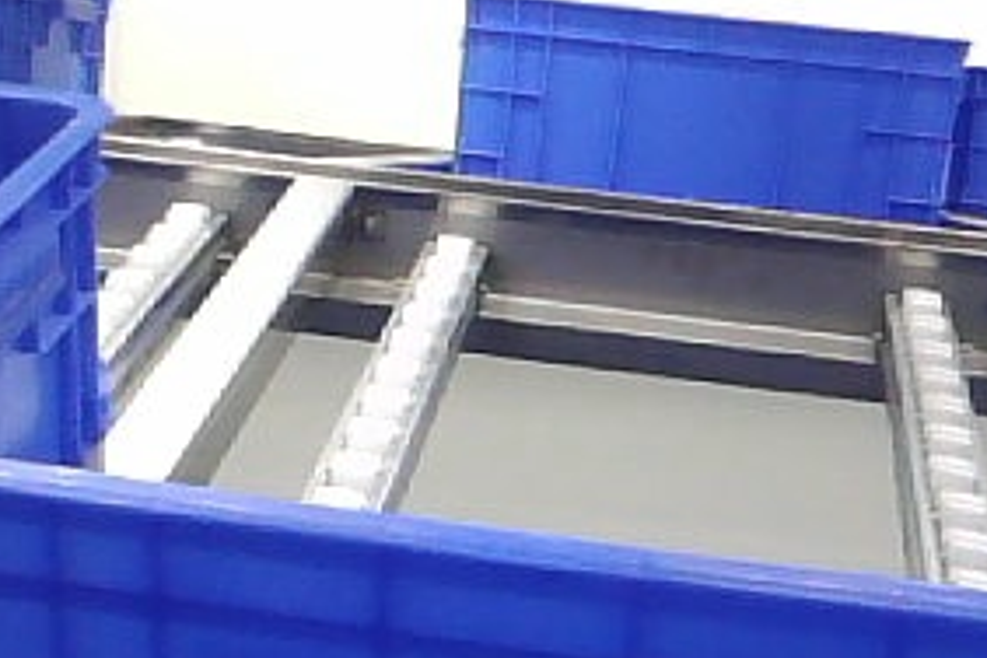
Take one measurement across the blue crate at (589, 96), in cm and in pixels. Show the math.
True size: about 41.7 cm
Edges: (464, 84), (948, 133)
Size in pixels = sqrt((948 - 464)^2 + (133 - 84)^2) = 486 px
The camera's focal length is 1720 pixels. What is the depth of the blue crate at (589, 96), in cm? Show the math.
Distance from the camera = focal length * true size / size in pixels = 1720 * 41.7 / 486 = 147.6 cm
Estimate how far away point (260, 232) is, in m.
1.065
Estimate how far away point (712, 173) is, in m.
1.497
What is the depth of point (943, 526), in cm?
83.9
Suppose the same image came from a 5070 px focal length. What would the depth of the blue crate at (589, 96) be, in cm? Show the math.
Distance from the camera = focal length * true size / size in pixels = 5070 * 41.7 / 486 = 435.0 cm
